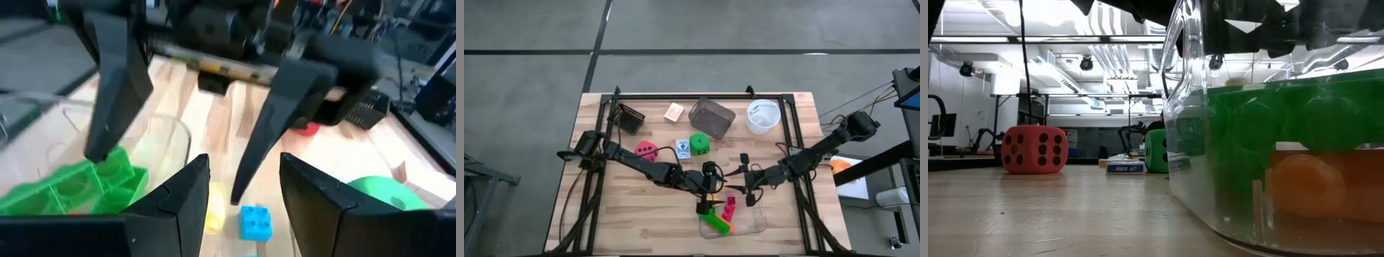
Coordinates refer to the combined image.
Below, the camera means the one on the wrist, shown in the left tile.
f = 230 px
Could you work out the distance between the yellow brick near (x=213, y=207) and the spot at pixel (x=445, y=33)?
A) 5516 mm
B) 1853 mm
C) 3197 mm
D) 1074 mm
A) 5516 mm
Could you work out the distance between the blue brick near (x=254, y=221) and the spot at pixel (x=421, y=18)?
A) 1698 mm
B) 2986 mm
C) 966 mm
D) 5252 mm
D) 5252 mm
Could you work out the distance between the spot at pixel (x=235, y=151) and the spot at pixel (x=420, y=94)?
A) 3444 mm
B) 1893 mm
A) 3444 mm
